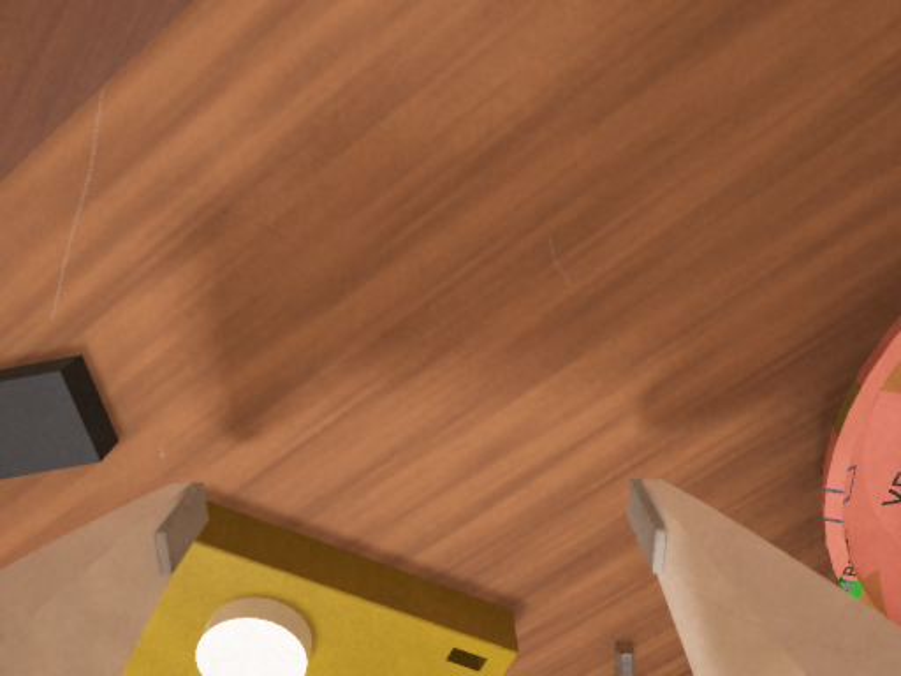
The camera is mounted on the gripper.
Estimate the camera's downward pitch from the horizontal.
69°.
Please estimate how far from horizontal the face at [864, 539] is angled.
40°.
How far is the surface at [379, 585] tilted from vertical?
0°.
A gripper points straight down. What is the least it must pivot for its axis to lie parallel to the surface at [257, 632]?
90°.
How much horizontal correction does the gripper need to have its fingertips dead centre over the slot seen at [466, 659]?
6.0 centimetres.
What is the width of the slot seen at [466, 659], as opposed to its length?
0.5 centimetres.
